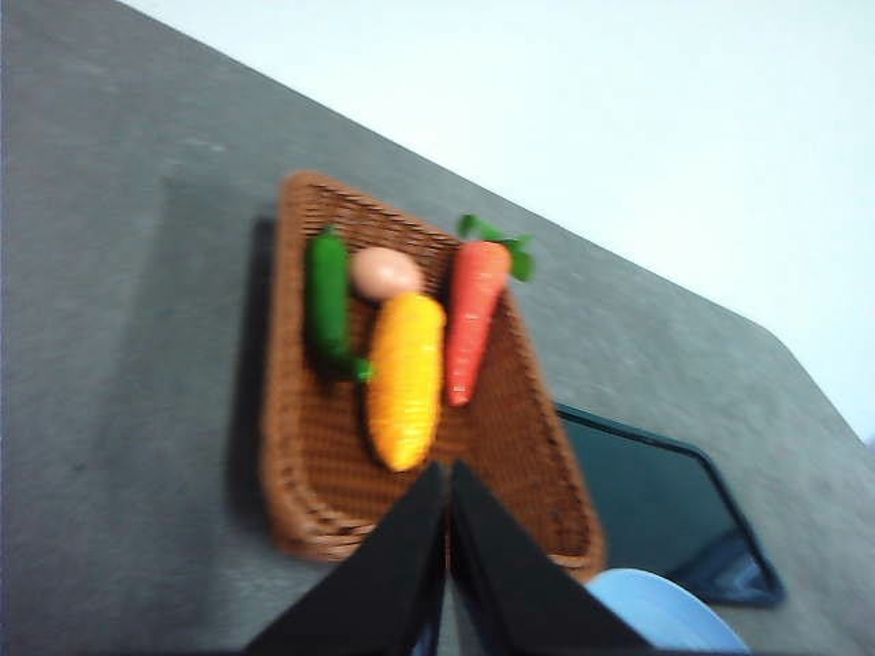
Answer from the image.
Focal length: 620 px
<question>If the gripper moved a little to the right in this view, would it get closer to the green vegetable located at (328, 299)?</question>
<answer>No.</answer>
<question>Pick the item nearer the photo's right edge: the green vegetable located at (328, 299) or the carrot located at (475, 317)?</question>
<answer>The carrot.</answer>
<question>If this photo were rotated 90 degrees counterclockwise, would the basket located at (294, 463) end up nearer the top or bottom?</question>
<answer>Bottom.</answer>
